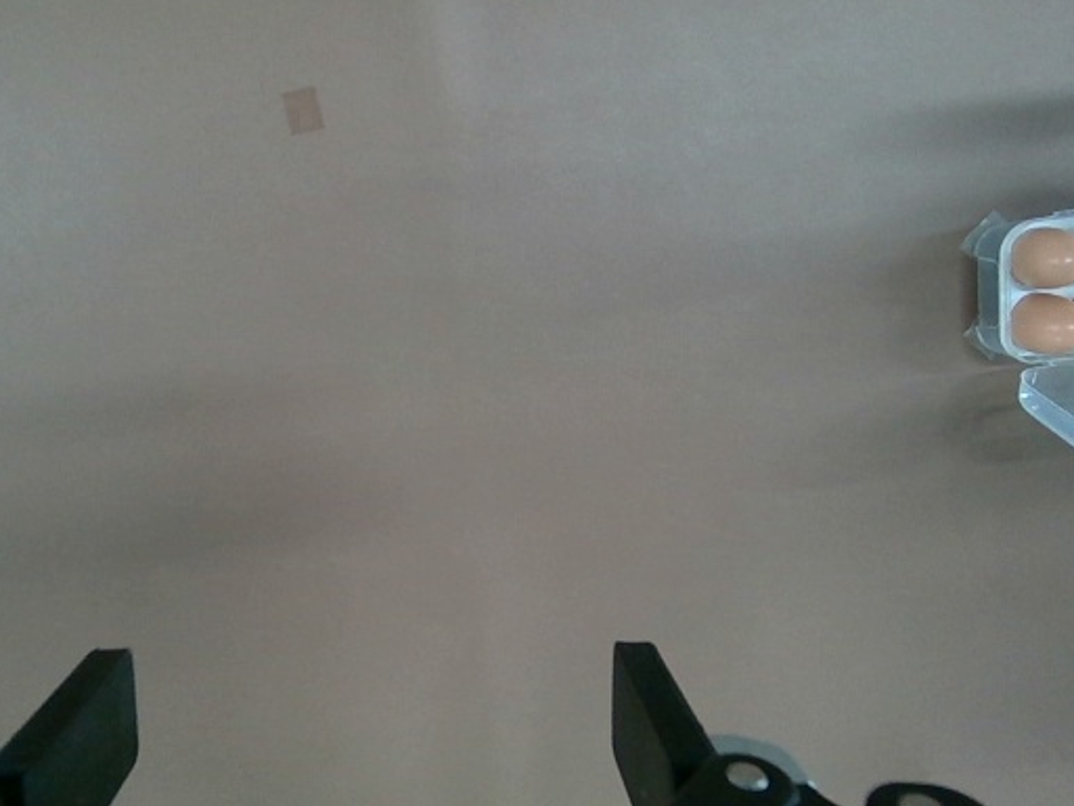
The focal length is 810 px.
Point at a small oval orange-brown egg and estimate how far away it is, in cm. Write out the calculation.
Position in the image: (1047, 323)
Opposite edges: (1052, 296), (1052, 352)
Size in the image = 352 − 296 = 56 px
Real size ≈ 3.9 cm
Depth = focal length × real size / size in the image = 810 × 3.9 / 56 = 56.4 cm
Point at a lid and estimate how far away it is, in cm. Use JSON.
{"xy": [1054, 392], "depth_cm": 55.4}
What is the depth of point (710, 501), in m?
0.609
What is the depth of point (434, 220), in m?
0.570
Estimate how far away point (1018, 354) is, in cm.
57.3
